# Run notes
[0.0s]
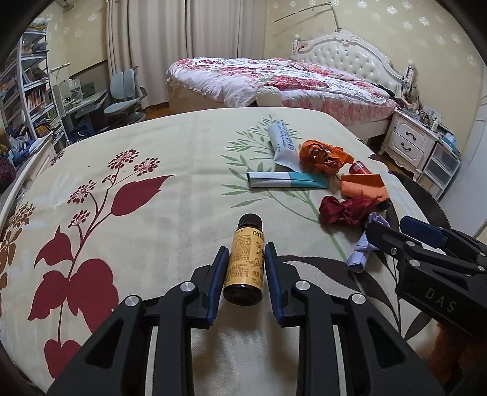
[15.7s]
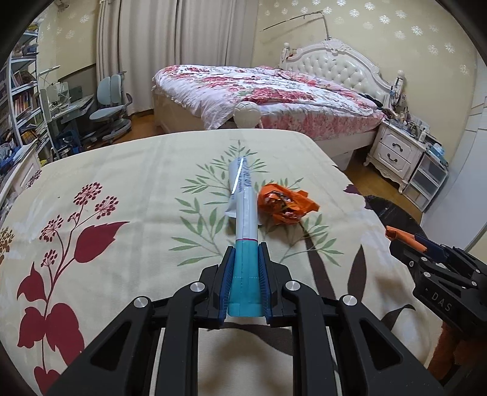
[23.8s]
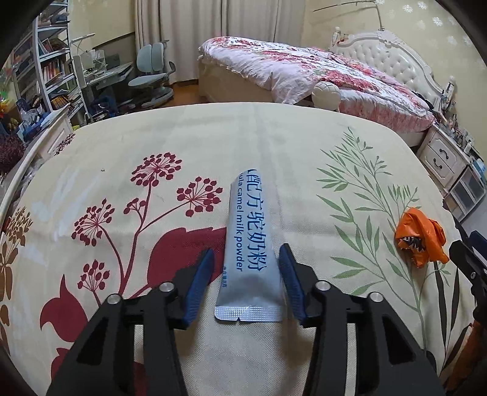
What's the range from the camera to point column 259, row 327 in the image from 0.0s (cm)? 10.6
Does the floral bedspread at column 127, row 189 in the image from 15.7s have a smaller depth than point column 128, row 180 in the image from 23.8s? nope
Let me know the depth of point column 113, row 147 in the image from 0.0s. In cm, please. 27.8
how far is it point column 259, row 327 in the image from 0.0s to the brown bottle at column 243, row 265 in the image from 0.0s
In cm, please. 4.8
